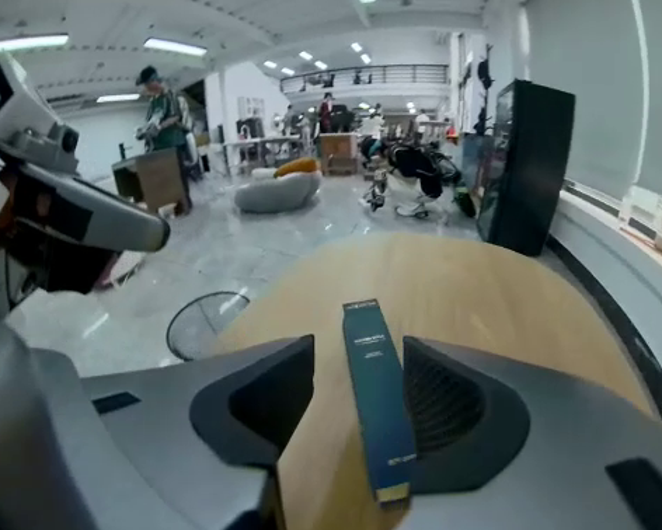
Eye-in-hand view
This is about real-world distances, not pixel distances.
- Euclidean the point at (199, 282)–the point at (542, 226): 2.0 m
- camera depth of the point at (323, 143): 3.4 m
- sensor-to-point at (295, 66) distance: 4.0 m
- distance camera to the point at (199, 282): 1.1 m
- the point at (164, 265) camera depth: 1.3 m
